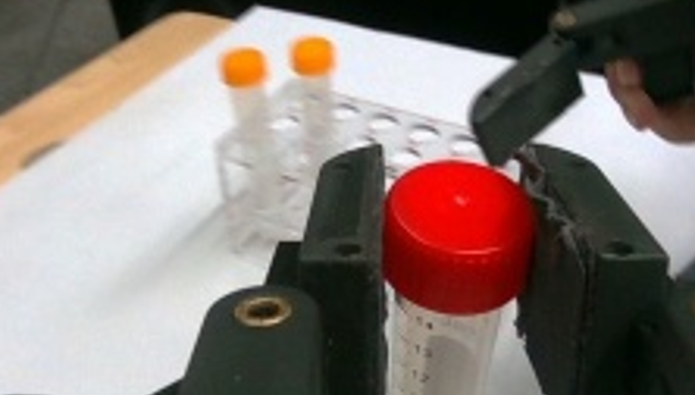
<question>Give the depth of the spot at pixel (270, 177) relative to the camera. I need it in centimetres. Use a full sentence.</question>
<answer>Looking through the camera, the spot at pixel (270, 177) is about 35.1 centimetres away.</answer>
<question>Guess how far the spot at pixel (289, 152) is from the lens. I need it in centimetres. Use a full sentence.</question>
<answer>The camera sees the spot at pixel (289, 152) at a depth of 35.3 centimetres.</answer>
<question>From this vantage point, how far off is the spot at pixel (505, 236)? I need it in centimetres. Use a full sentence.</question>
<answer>The distance from the camera to the spot at pixel (505, 236) is 8.3 centimetres.</answer>
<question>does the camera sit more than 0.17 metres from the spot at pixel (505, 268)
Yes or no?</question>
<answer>No</answer>
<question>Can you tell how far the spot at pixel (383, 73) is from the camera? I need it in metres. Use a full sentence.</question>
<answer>From where the picture was taken, the spot at pixel (383, 73) is about 0.543 metres away.</answer>
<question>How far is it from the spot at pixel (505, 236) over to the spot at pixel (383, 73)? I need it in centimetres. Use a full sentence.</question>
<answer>Measured point to point, the spot at pixel (505, 236) and the spot at pixel (383, 73) are 47.1 centimetres apart.</answer>
